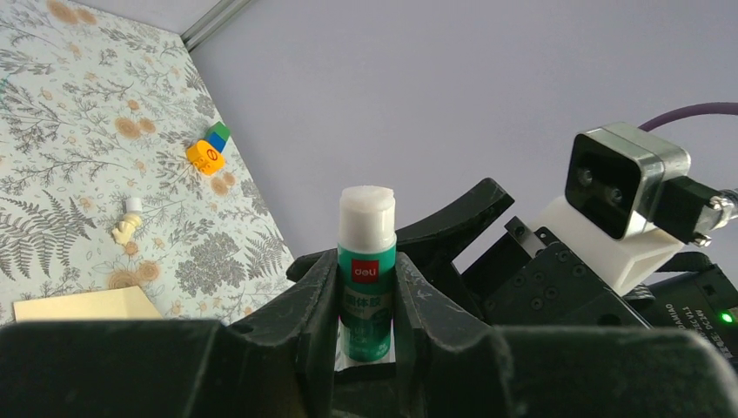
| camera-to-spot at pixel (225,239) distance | 68.4 cm |
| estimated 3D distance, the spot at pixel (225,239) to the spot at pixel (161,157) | 17.7 cm |
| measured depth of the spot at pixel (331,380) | 11.0 cm |
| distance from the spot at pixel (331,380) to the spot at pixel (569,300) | 11.0 cm |
